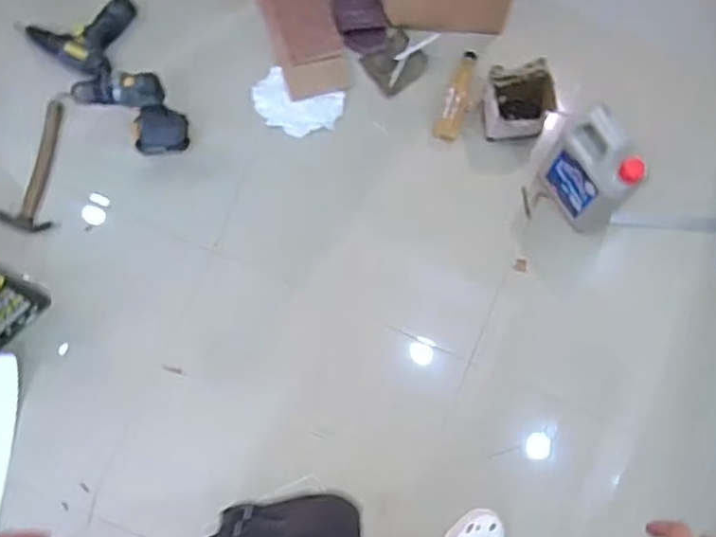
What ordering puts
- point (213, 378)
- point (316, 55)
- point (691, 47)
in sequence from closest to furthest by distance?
point (213, 378) → point (316, 55) → point (691, 47)

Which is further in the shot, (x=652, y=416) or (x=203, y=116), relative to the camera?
(x=652, y=416)

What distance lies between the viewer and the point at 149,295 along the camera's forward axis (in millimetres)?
1413

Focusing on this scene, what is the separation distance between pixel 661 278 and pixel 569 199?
42.7 centimetres

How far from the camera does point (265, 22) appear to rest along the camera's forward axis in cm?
154.3

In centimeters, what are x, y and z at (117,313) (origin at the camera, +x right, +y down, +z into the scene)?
(-51.3, 10.6, 141.2)

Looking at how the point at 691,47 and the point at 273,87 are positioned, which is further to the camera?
the point at 691,47

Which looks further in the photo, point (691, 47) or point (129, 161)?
point (691, 47)

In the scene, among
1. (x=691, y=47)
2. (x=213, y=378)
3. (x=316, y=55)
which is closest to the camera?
(x=213, y=378)

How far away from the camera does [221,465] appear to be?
1361 mm

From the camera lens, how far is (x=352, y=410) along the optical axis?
4.625 ft

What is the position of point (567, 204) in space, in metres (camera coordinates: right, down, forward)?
(0.454, -0.131, 1.409)

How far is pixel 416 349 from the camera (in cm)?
143.0

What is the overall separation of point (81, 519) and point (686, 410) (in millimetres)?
1519

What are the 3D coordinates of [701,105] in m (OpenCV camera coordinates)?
(0.798, -0.367, 1.536)

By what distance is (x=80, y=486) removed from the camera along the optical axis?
1.31 metres

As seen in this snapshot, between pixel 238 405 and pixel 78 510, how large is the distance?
38.6 cm

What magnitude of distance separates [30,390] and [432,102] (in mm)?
1070

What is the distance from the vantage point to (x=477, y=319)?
142.1 centimetres

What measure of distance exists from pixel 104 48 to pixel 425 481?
1.16 metres

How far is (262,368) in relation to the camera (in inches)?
55.39

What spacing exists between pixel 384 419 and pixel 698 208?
0.88m

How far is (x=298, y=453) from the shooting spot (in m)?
1.38
